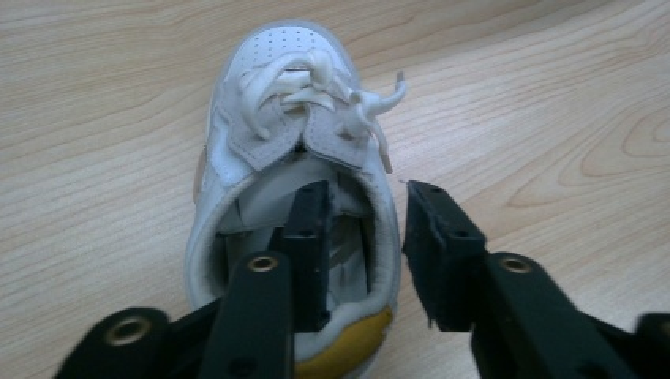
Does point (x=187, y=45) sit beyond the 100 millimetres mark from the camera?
yes
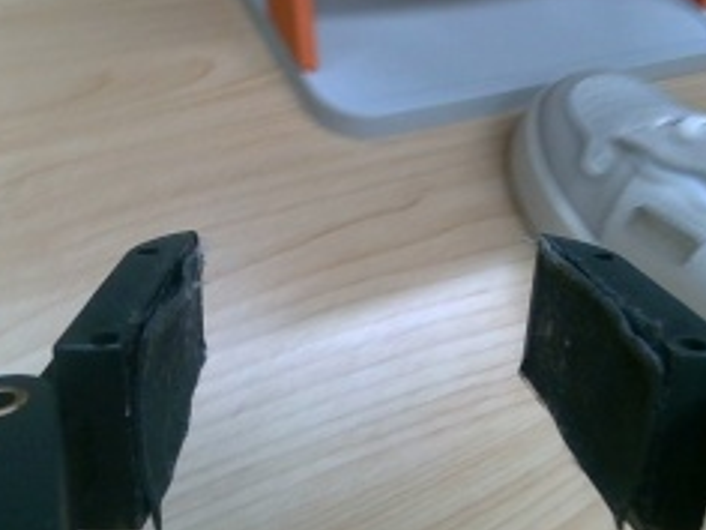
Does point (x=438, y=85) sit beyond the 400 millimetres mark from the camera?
no
